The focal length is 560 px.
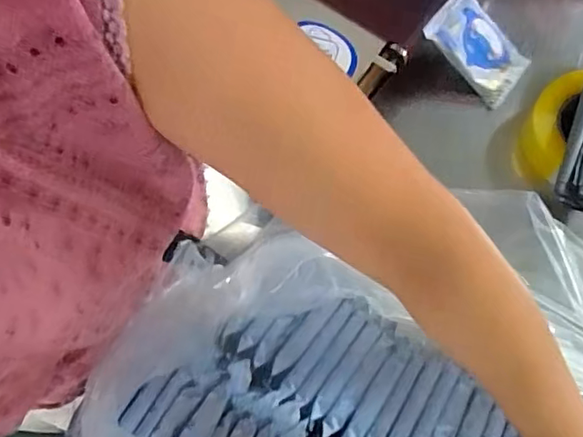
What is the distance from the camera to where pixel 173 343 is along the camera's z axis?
0.51 meters

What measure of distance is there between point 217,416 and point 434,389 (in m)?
0.21

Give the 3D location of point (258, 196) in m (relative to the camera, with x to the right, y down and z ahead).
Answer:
(-0.016, -0.012, 0.286)

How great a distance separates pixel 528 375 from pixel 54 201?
0.943 ft

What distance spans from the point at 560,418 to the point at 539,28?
61.5 centimetres

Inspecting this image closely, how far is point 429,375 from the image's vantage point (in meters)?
0.54

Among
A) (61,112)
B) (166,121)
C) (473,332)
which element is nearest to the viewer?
(61,112)

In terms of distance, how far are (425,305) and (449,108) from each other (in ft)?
1.44

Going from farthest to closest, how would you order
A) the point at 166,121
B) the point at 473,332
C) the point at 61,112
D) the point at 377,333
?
the point at 377,333, the point at 473,332, the point at 166,121, the point at 61,112

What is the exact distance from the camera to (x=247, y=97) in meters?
0.24

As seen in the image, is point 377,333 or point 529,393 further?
point 377,333

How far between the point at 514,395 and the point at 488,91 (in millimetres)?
440

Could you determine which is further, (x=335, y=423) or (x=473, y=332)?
(x=335, y=423)

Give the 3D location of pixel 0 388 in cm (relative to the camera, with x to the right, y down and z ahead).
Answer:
(-15.9, 9.4, 33.6)

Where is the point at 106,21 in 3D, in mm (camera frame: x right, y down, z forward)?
(-62, -68, 199)

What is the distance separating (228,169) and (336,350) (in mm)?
341

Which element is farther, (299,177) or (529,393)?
(529,393)

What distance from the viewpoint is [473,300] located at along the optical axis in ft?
1.08

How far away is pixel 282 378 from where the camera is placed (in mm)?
562

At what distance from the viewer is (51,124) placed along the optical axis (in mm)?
228

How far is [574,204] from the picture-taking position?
58.2 centimetres

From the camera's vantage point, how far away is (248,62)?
0.24m

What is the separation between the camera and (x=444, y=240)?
0.998 ft
